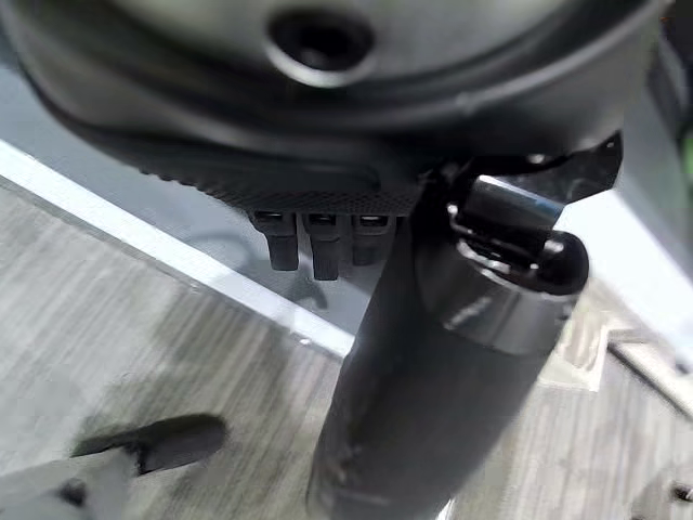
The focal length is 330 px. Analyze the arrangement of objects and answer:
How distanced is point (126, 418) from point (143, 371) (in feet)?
0.224

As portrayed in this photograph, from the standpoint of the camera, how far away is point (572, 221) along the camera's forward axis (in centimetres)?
18.1

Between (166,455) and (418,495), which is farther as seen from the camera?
(166,455)

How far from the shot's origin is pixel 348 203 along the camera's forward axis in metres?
0.077

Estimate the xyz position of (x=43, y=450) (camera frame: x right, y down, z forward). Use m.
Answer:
(-0.430, 0.240, 0.436)

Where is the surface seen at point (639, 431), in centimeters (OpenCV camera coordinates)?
(83.4, 47.8, 98.2)

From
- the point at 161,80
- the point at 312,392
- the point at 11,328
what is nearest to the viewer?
the point at 161,80

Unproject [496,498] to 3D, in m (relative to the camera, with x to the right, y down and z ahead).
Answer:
(0.300, 0.505, 0.733)

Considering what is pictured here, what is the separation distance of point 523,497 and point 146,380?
2.722ft

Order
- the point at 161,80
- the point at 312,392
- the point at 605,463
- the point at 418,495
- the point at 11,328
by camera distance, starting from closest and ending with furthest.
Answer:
the point at 161,80, the point at 418,495, the point at 11,328, the point at 312,392, the point at 605,463

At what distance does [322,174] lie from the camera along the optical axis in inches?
2.41

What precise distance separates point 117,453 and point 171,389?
0.362ft

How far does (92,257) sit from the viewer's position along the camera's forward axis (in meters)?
0.488

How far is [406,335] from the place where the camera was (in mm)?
60

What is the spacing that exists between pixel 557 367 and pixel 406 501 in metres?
0.831

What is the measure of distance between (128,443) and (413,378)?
0.562m

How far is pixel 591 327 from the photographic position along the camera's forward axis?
765 millimetres

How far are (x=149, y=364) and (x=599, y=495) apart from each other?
1.109 metres

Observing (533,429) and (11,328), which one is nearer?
(11,328)

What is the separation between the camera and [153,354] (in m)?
0.505

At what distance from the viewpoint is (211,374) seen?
0.537 metres

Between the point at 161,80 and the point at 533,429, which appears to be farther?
the point at 533,429

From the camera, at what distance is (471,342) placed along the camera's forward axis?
5.4 centimetres
